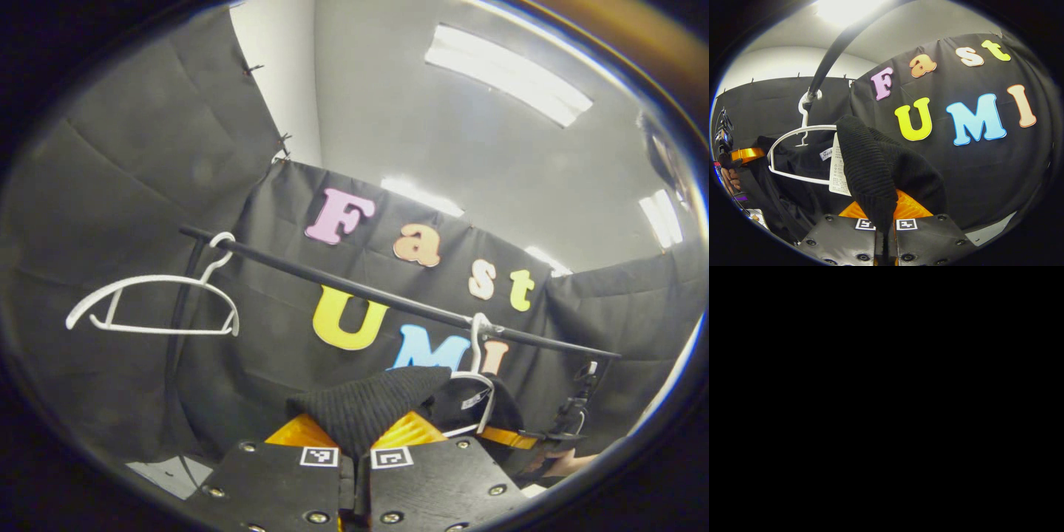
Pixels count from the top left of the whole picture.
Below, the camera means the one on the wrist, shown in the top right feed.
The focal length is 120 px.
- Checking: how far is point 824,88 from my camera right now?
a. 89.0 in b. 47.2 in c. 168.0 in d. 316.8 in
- b
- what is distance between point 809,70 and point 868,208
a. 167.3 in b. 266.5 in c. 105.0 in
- c
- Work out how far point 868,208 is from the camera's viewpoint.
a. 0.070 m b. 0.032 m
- a
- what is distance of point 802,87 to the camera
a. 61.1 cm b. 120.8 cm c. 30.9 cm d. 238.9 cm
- b
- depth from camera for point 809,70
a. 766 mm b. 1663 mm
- b
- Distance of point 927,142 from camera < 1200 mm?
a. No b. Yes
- b
